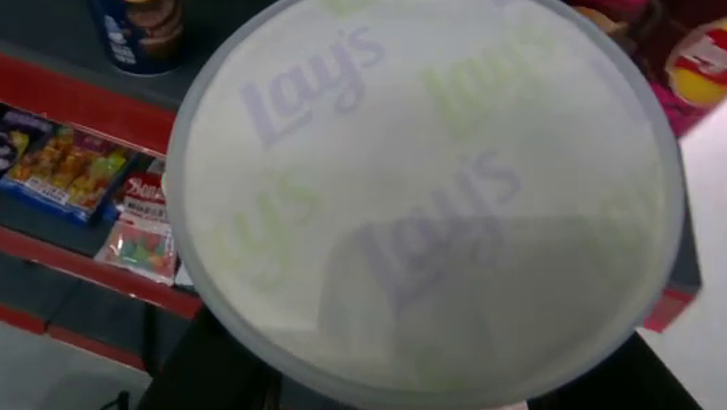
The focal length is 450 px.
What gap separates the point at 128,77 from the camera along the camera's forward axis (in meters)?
0.34

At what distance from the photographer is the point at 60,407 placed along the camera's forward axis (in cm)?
99.5

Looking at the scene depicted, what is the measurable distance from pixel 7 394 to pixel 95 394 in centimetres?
19.4

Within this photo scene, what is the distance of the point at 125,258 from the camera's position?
678 mm

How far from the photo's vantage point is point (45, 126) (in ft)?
2.55

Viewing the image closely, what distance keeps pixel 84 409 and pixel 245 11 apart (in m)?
1.02

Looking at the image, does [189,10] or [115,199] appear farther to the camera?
[115,199]

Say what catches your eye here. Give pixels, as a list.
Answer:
- pale lid [427,189]

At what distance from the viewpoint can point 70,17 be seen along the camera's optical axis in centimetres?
36.7

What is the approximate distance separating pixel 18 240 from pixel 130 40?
559 millimetres

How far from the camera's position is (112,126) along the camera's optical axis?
341 millimetres

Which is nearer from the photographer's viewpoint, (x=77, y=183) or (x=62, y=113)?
(x=62, y=113)

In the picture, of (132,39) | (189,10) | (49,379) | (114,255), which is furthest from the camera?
(49,379)

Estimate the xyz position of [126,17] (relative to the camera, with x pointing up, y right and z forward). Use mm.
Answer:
(123, -156, 296)

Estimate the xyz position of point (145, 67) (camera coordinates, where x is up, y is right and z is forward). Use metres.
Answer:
(0.101, -0.162, 0.332)

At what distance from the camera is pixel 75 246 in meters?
0.68

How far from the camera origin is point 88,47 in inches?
13.70
